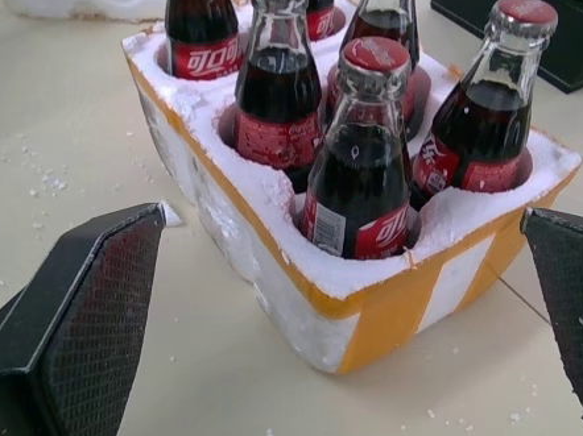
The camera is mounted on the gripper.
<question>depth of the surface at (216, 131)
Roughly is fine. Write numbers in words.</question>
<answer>two hundred ninety-four millimetres</answer>
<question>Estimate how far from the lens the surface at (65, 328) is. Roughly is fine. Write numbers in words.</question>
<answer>sixty-one millimetres</answer>
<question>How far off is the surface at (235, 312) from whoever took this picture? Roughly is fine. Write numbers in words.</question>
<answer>three hundred twenty-four millimetres</answer>
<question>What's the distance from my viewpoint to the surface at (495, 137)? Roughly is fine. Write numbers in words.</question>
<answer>two hundred fifty millimetres</answer>
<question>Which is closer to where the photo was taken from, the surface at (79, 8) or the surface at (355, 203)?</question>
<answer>the surface at (355, 203)</answer>
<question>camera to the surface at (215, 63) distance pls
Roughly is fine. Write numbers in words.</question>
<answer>three hundred twenty-four millimetres</answer>
